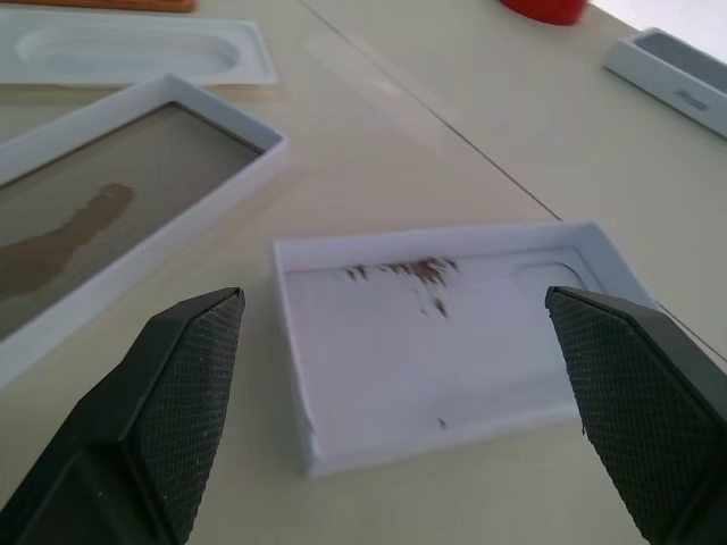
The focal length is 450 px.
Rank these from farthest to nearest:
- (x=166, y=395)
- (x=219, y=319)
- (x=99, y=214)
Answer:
(x=99, y=214)
(x=219, y=319)
(x=166, y=395)

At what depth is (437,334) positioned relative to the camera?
221 millimetres

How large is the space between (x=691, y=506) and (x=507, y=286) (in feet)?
0.644

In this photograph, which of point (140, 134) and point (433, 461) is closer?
point (433, 461)

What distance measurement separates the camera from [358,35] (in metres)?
0.406

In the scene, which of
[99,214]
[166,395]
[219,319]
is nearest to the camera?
[166,395]

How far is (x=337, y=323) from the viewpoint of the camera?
0.698 ft

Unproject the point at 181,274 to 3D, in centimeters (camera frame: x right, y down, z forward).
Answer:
(-8.5, 0.1, 21.5)

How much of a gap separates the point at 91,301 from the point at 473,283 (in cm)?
18.4

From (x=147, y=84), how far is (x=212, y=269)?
5.13 inches

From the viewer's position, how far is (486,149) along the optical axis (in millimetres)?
337

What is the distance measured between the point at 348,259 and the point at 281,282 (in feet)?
0.140

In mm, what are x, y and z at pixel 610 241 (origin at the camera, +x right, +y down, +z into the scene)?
(145, -18, 254)

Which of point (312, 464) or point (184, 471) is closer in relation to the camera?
point (184, 471)

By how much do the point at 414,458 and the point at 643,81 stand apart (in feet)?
1.520

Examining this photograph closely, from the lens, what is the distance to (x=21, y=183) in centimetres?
22.2

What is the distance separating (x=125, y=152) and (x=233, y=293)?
0.199 meters

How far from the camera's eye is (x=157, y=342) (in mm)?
69

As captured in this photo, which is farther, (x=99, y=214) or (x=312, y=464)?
(x=99, y=214)

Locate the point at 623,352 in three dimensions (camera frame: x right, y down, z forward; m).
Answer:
(0.044, 0.013, 0.073)

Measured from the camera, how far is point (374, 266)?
0.776 ft

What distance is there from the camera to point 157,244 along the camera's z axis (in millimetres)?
198

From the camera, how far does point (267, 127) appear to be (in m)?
0.264
